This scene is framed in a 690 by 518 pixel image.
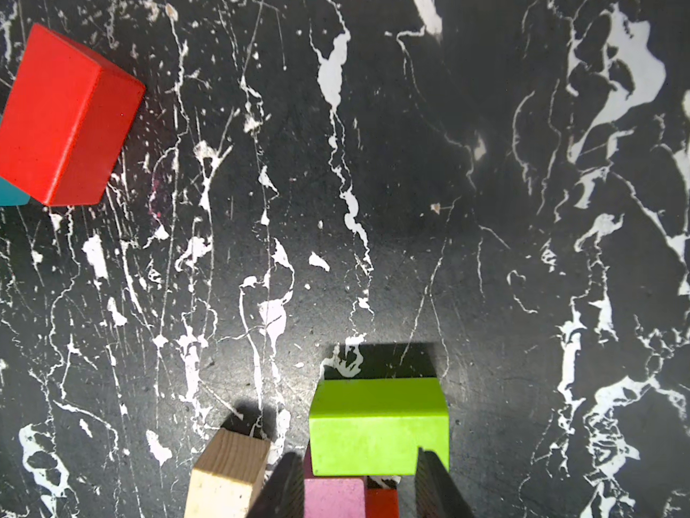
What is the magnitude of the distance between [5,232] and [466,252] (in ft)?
0.75

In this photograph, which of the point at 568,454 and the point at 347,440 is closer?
the point at 347,440

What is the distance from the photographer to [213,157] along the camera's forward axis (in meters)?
0.17

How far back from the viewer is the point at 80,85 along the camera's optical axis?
0.469 feet

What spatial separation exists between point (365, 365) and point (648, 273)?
0.14 metres

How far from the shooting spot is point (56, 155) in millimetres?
148

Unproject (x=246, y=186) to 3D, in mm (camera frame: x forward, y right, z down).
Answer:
(172, -46, -31)

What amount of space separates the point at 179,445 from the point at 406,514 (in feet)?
0.42

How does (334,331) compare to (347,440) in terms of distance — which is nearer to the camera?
(347,440)

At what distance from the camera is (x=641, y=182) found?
15.3cm

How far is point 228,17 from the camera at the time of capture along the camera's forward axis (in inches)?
6.34

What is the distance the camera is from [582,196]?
0.513ft

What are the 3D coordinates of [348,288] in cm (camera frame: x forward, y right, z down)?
(17.5, 0.2, 1.3)

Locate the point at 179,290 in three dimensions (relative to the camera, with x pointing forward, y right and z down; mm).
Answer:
(184, -83, 15)

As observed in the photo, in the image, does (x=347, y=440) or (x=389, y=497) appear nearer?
(x=347, y=440)

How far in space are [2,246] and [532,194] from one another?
261mm

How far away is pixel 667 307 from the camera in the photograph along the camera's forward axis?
160 millimetres

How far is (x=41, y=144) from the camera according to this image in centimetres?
14.8

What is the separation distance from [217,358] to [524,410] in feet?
0.52

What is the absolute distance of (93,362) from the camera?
7.72 inches
